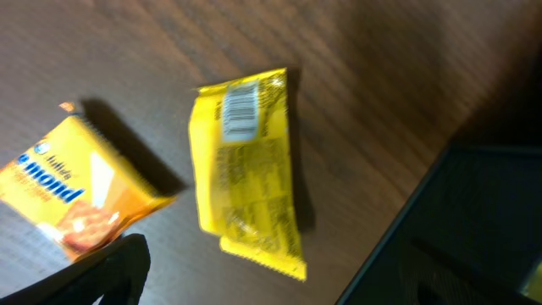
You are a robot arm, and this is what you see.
Operator: Give me the range from the camera to point (88, 207).
Robot: 13.1 centimeters.
Operator: Need depth of point (27, 215) from the camera.
Robot: 12.8 centimeters.
Operator: quick check: point (105, 147) or point (330, 66) closer to cam?
Robot: Point (105, 147).
Operator: Let me check the distance from point (478, 263) to point (27, 215).
Robot: 21.5 centimeters.
Operator: how far between point (88, 207) and point (330, 66)
Robot: 15.3 centimeters.
Operator: Is point (33, 19) out past 32 centimeters from the camera?
Robot: Nope.
